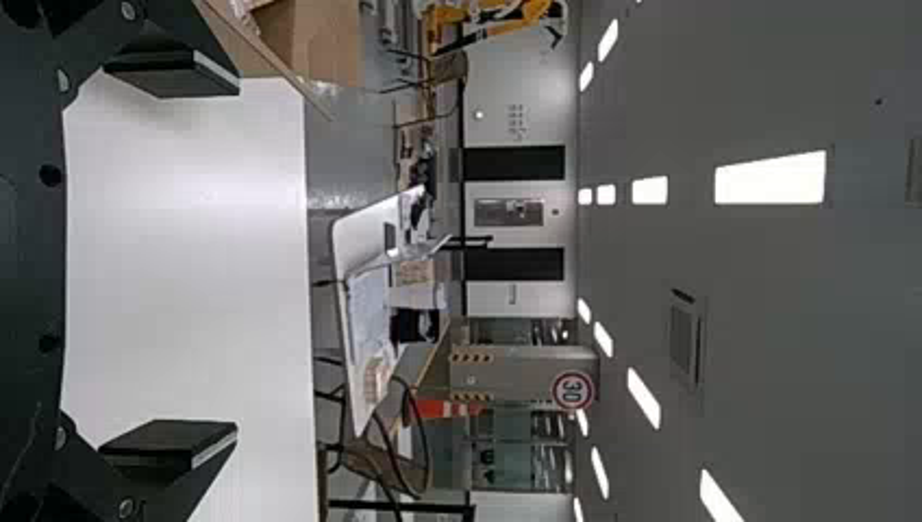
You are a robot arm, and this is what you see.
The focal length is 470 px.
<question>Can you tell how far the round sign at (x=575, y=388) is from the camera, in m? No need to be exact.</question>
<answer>5.0 m</answer>
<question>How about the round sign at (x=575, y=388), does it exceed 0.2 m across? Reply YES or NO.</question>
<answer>YES</answer>
